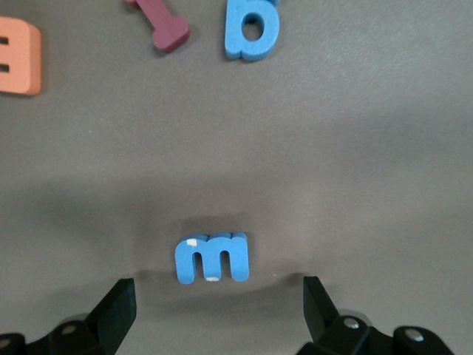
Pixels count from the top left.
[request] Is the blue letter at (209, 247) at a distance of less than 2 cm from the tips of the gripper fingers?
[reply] no
